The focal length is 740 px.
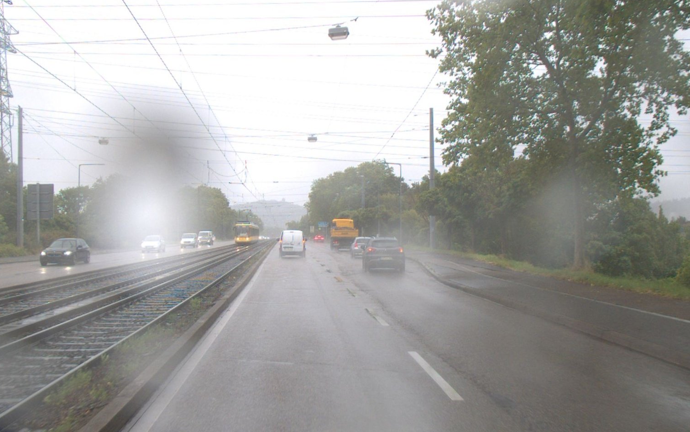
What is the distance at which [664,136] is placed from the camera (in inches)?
933

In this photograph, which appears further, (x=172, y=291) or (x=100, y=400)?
(x=172, y=291)

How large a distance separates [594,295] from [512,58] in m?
7.38

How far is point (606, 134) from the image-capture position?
22183 millimetres

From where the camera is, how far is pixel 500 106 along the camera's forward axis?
22411 millimetres

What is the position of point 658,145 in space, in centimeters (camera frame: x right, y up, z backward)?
(1004, 216, -2406)

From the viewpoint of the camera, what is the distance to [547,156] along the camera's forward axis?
26101 millimetres

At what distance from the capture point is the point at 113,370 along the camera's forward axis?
29.4 feet

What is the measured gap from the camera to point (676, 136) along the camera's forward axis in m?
23.8

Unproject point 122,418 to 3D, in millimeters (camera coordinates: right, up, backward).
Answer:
(-1834, -1588, -6009)

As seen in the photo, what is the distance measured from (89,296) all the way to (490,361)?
53.4ft

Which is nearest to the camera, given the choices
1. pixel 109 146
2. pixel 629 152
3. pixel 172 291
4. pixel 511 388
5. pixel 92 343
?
pixel 511 388

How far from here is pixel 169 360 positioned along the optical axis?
8733mm

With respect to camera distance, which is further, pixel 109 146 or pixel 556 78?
pixel 109 146

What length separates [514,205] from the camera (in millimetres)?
33278

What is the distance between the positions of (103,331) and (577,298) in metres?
10.8

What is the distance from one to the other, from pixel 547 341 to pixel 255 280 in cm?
1720

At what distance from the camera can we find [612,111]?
2462 cm

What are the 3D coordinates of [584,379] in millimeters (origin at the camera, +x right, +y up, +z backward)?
(2737, -1778, -8518)

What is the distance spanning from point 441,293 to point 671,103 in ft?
30.2

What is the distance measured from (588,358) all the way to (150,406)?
599 centimetres

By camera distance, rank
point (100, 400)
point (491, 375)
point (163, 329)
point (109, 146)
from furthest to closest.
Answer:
point (109, 146)
point (163, 329)
point (491, 375)
point (100, 400)

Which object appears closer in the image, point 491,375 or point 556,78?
point 491,375
